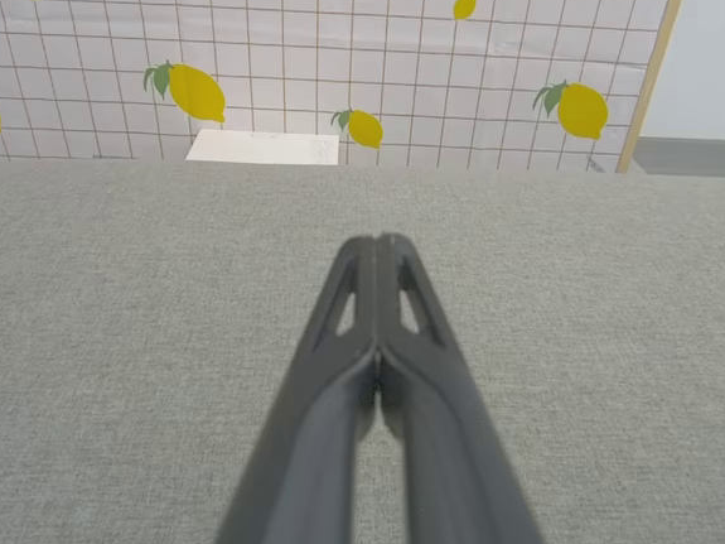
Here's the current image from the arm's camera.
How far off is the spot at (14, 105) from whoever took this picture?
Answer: About 92.6 cm from the camera.
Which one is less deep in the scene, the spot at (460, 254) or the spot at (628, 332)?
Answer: The spot at (628, 332) is nearer.
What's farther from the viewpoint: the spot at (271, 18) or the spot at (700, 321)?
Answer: the spot at (271, 18)
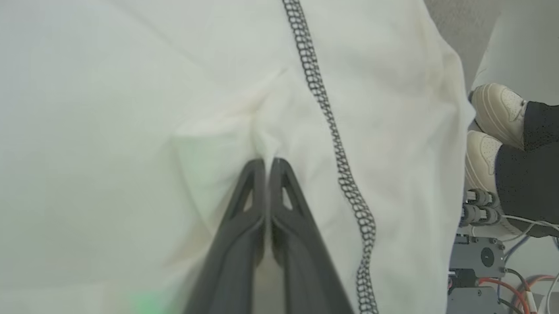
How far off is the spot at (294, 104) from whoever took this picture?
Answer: About 13.1 cm from the camera.
